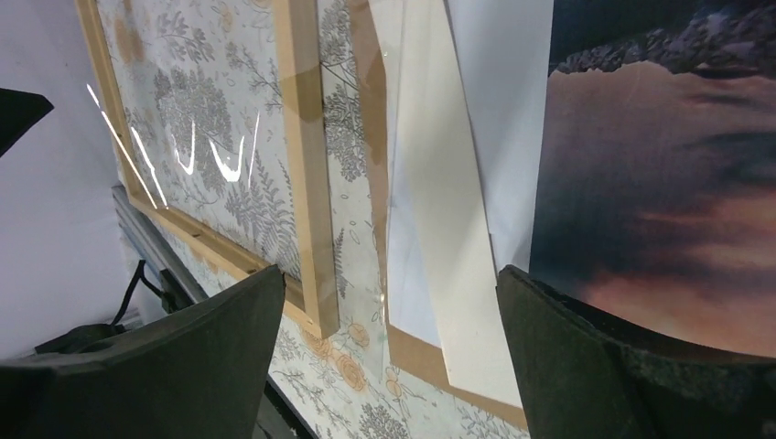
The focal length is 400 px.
What's the lateral misalignment of the brown backing board at (412, 352) relative to the jaws? Reply in plain English.
=> With respect to the gripper tips, the lateral displacement of the brown backing board at (412, 352) is 1.2 cm to the right.
